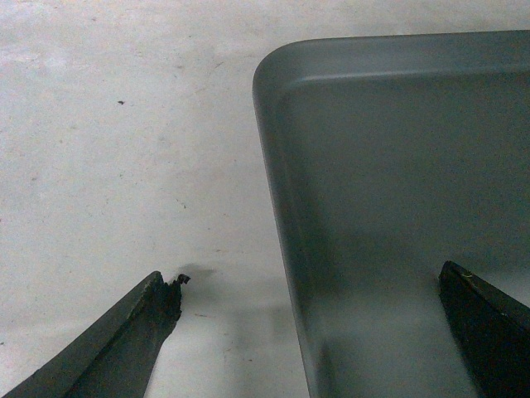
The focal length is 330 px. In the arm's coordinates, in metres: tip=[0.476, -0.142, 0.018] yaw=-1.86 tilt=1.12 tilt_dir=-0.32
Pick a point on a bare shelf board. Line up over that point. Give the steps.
Bare shelf board: at (125, 166)
Spot straight below the gripper: (295, 281)
Error right in the picture ≈ -0.062 m
Error up in the picture ≈ 0.047 m
Picture right, in the arm's axes = (cos(yaw), sin(yaw)) = (cos(-1.86), sin(-1.86)) = (-0.285, -0.958)
Picture up, in the arm's axes = (-sin(yaw), cos(yaw)) = (0.958, -0.285)
Move = error right · picture right + error up · picture up = -0.062 · (-0.285, -0.958) + 0.047 · (0.958, -0.285) = (0.063, 0.046) m
Target = tip + move = (0.476, -0.142) + (0.063, 0.046) = (0.539, -0.096) m
Distance to move = √(0.063² + 0.046²) = 0.078 m
Lined up before the move (within 0.02 m)? 0.078 ≥ 0.02, so no
